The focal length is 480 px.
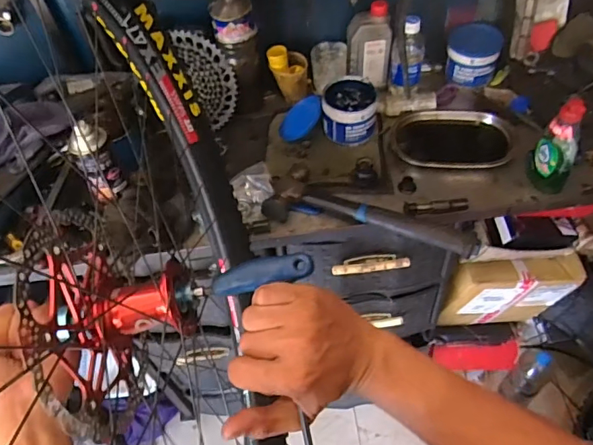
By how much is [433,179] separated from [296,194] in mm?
255

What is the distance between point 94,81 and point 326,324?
841 millimetres

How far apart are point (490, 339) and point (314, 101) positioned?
87.7cm

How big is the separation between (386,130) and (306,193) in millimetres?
231

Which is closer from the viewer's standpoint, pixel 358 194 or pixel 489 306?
pixel 358 194

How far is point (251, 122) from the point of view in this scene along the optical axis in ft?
3.294

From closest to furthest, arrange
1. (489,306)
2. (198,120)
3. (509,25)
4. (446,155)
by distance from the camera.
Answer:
1. (198,120)
2. (509,25)
3. (489,306)
4. (446,155)

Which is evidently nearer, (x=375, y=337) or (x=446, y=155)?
(x=375, y=337)

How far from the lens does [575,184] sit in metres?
0.816

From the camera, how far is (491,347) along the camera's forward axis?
138.2cm

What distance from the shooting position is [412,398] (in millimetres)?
393

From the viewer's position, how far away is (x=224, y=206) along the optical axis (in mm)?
726

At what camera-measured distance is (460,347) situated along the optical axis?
1363 millimetres

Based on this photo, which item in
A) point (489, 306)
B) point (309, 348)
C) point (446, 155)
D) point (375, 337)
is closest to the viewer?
point (309, 348)

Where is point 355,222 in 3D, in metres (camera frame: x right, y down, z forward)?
(0.097, 0.000, 0.798)

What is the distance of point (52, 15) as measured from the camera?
869 millimetres

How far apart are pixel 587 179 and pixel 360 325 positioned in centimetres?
62.2

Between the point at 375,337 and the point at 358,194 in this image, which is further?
the point at 358,194

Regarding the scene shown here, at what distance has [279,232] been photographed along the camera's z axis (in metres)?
0.819

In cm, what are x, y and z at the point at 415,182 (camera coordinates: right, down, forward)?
(21.4, -7.2, 86.9)

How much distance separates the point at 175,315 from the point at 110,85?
73.3 cm

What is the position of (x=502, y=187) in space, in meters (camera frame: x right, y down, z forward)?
(0.350, -0.059, 0.822)

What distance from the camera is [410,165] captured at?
892 millimetres
